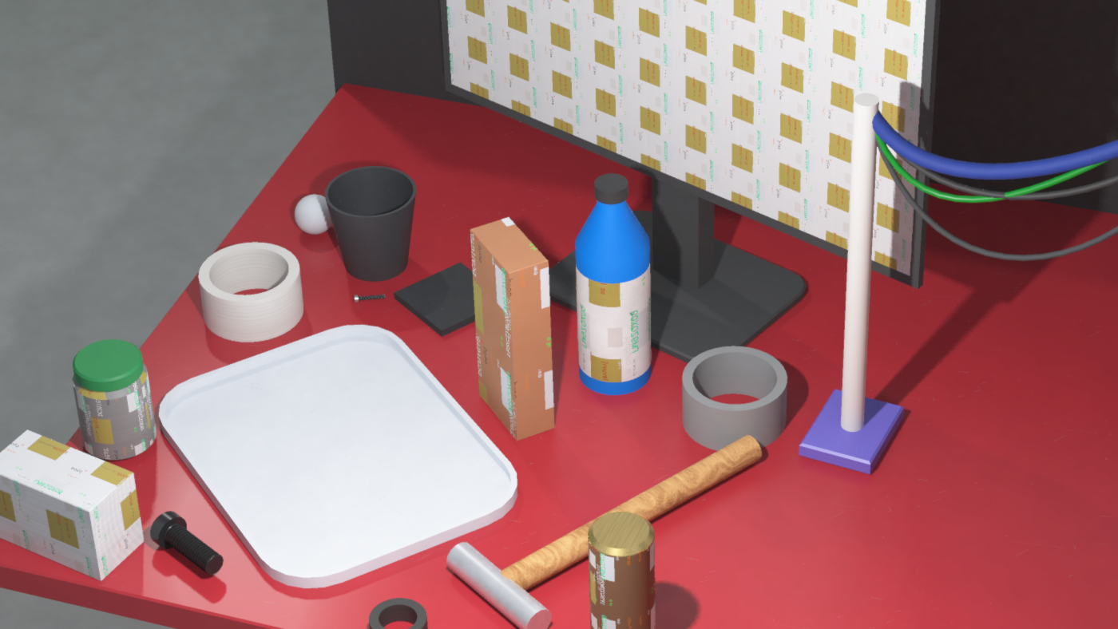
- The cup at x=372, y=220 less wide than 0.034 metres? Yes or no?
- no
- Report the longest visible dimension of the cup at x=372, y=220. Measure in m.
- 0.11 metres
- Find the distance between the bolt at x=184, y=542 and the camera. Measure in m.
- 2.39 metres
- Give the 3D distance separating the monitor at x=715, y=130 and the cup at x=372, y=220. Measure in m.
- 0.35 metres
